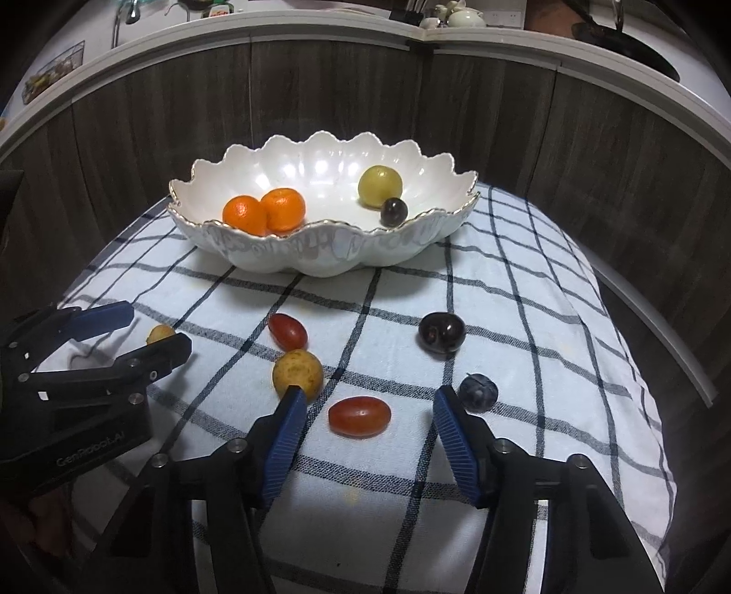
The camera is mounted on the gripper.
The spot at pixel (463, 159) is at a depth of 571 millimeters.
The spot at pixel (484, 315) is at a depth of 189 millimeters.
The spot at pixel (165, 167) is at a depth of 404 millimeters.
